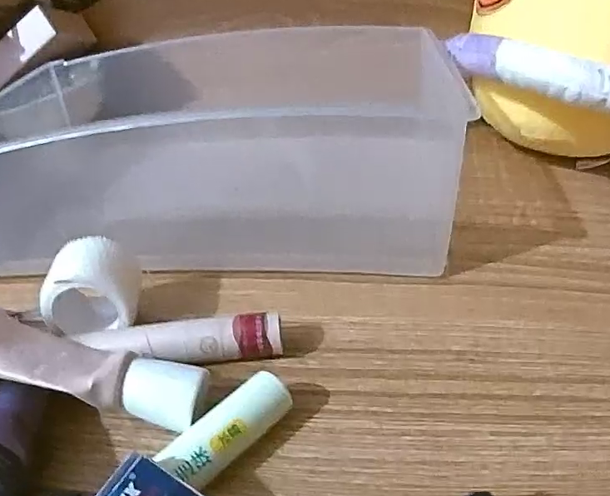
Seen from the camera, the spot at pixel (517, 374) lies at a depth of 7 inches.
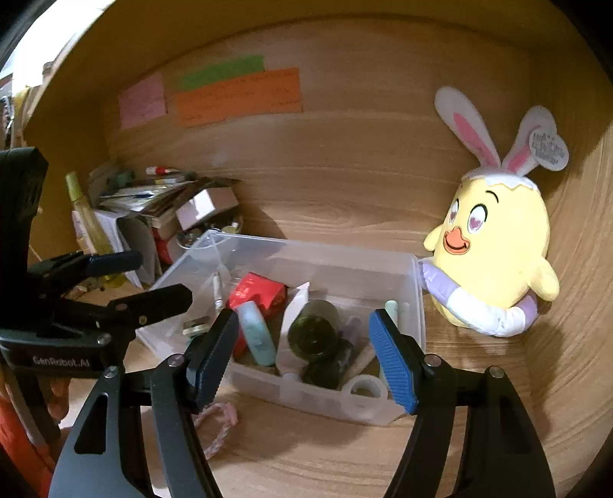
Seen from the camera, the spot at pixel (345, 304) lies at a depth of 11 inches.
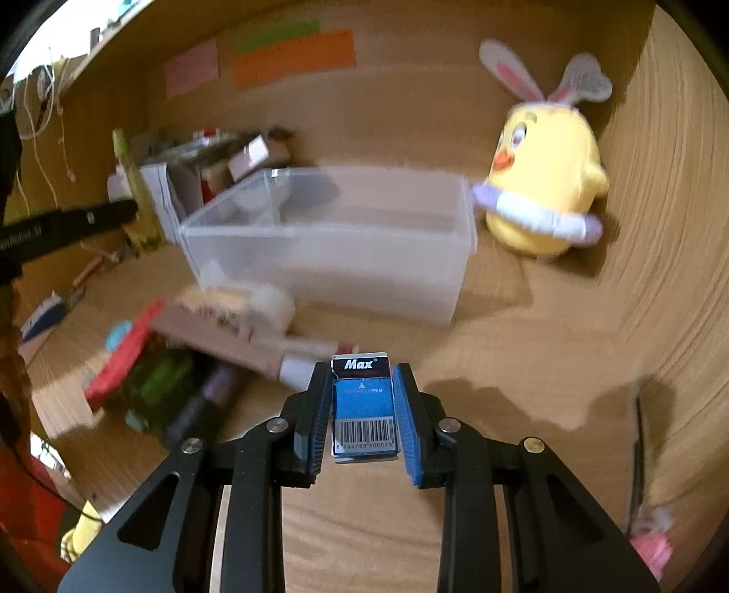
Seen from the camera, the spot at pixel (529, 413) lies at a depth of 6 inches.
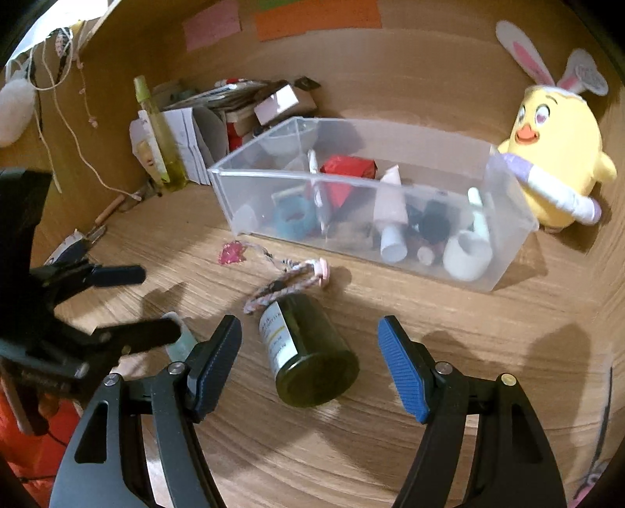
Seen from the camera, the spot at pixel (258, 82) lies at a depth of 13 inches.
